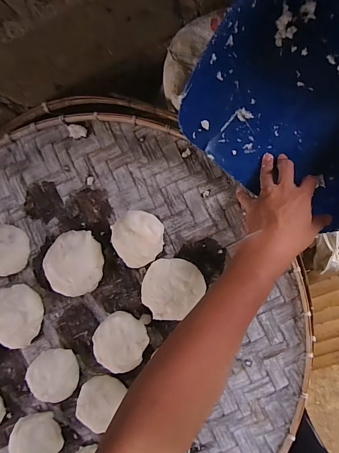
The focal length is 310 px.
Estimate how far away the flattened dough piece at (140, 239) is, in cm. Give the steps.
Edges: (137, 210), (137, 268)
Real span ≈ 9.4 cm
Apparent span = 268 - 210 = 58 px
Depth = focal length * real span / apparent span = 310 * 9.4 / 58 = 50.2 cm
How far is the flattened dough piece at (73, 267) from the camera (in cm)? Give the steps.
Edges: (73, 230), (73, 297)
Real span ≈ 11.0 cm
Apparent span = 297 - 230 = 67 px
Depth = focal length * real span / apparent span = 310 * 11.0 / 67 = 50.9 cm
